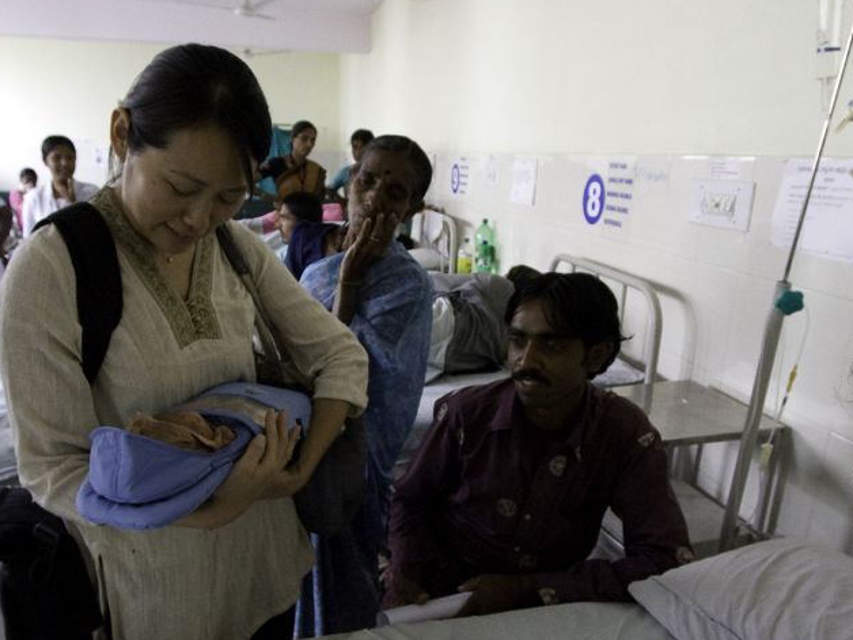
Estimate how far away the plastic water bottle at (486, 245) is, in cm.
468.0
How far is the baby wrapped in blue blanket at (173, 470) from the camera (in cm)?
97.8
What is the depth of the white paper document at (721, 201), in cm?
246.9
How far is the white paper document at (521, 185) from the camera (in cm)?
413.7
